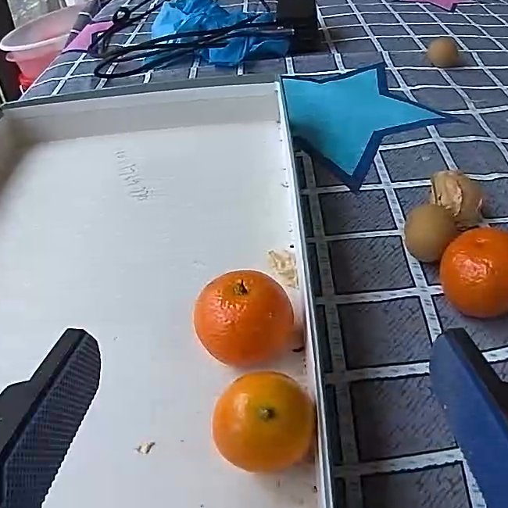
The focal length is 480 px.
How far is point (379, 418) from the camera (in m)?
0.16
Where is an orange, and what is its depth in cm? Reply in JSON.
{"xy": [264, 416], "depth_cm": 13.0}
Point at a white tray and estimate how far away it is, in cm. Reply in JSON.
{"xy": [86, 212], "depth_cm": 26.2}
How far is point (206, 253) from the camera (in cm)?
23.1
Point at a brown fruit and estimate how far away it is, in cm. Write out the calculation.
Position in the image: (429, 226)
Edges: (410, 254), (443, 207)
Size in the image = √((443 - 410)² + (254 - 207)²) = 57 px
Physical size ≈ 2.6 cm
Depth = focal length × physical size / size in the image = 480 × 2.6 / 57 = 21.9 cm
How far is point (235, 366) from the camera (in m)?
0.18
